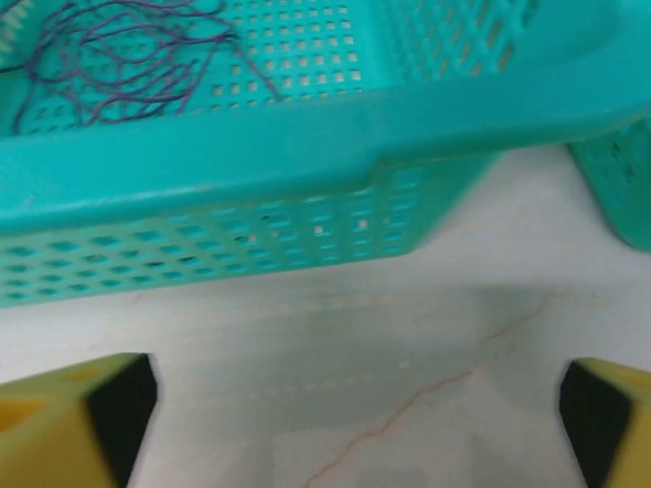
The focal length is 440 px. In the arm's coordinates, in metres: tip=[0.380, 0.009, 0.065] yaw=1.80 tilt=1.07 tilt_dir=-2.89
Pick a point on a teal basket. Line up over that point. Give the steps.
Teal basket: pixel (420, 67)
Spot straight below the gripper: (361, 421)
Error right in the image ≈ 0.026 m
Error up in the image ≈ 0.128 m
Image right, in the arm's axes = (cos(yaw), sin(yaw)) = (cos(1.80), sin(1.80)) = (-0.227, 0.974)
Image up, in the arm's axes = (-sin(yaw), cos(yaw)) = (-0.974, -0.227)
Move = error right * image right + error up * image up = 0.026 * (-0.227, 0.974) + 0.128 * (-0.974, -0.227) = (-0.131, -0.004) m
New position = tip + move = (0.380, 0.009) + (-0.131, -0.004) = (0.249, 0.005) m
Distance to move = sqrt((-0.131)^2 + (-0.004)^2) = 0.131 m
Already lined up (within 0.02 m)? 0.131 >= 0.02, so no
